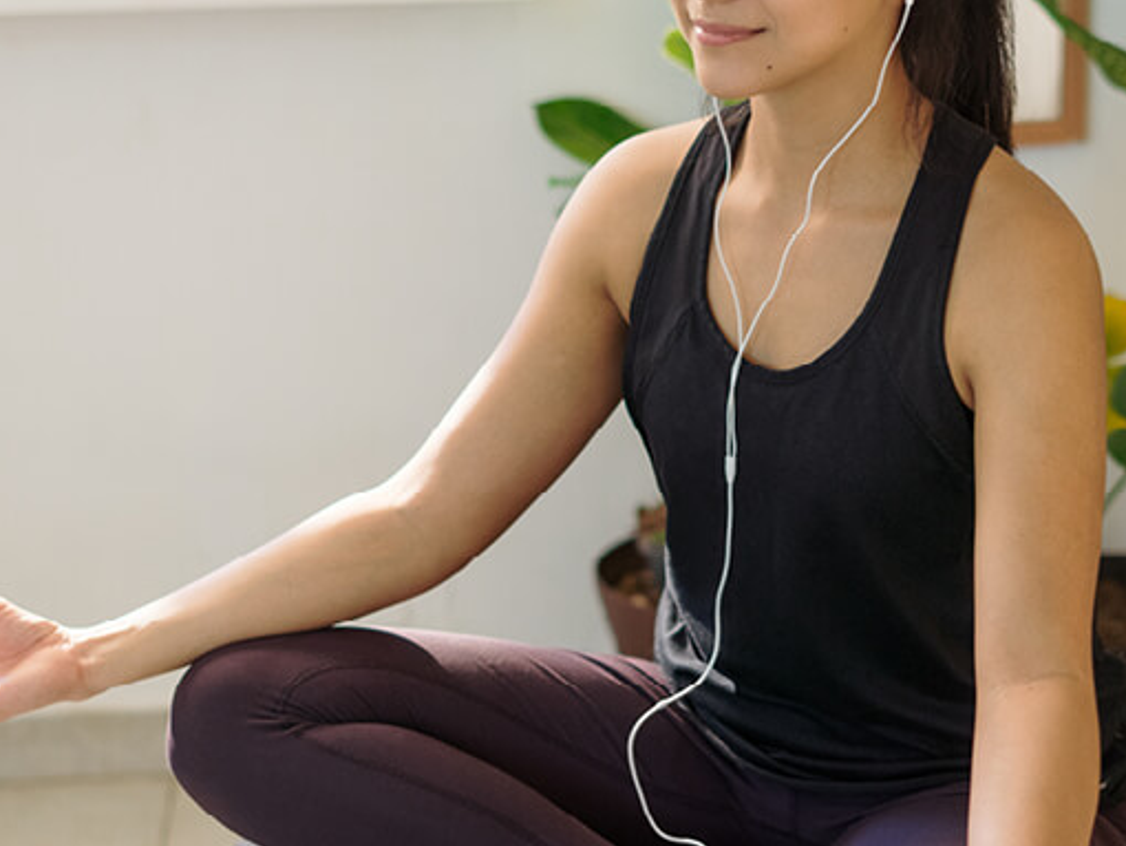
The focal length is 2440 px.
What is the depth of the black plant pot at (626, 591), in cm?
265.2
